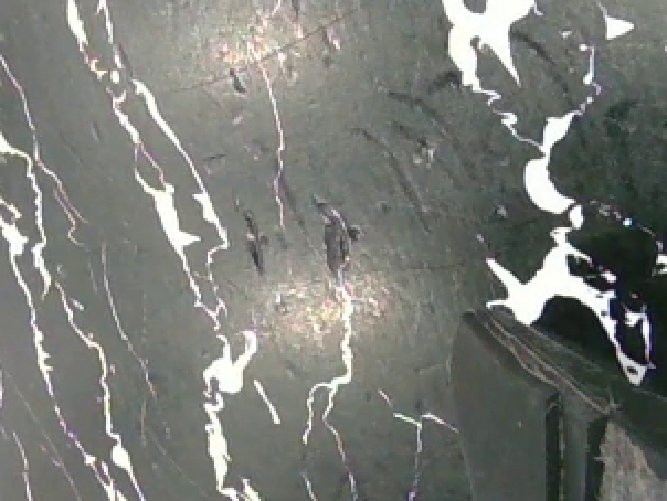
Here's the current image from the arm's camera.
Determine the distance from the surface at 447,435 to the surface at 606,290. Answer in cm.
4.6
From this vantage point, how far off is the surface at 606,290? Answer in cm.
15.0
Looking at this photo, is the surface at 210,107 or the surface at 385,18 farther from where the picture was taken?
surface at 210,107
